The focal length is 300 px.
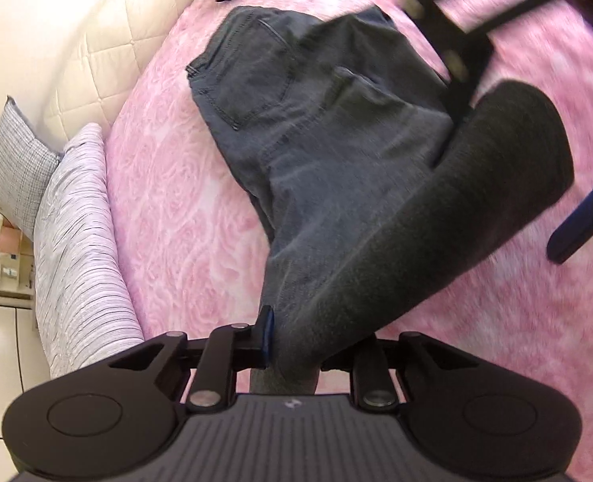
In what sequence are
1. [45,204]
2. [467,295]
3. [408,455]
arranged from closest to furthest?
1. [408,455]
2. [467,295]
3. [45,204]

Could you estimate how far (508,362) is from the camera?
15.5 cm

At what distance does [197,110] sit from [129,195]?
0.842ft

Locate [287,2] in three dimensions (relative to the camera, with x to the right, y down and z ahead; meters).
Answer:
(-0.013, -0.384, 0.363)

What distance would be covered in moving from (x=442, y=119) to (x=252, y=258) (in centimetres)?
23.1

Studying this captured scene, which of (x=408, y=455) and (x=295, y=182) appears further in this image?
(x=295, y=182)

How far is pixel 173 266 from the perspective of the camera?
0.405m

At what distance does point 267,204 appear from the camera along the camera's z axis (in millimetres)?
304

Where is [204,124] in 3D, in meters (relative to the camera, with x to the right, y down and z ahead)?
(-0.142, -0.182, 0.423)

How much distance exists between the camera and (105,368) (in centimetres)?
6.4

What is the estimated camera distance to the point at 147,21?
614 mm

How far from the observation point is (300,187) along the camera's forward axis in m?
0.278

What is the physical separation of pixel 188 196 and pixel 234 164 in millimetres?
105

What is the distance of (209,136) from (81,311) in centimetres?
34.5

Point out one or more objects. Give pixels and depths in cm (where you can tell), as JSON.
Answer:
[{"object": "striped pillow", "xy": [79, 246], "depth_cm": 45.9}, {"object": "checked cushion", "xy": [20, 166]}, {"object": "quilted cream headboard", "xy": [111, 47], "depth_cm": 62.1}]

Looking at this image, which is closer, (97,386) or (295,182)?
(97,386)

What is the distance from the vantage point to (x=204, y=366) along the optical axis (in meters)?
0.075

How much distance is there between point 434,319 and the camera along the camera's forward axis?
0.196 meters
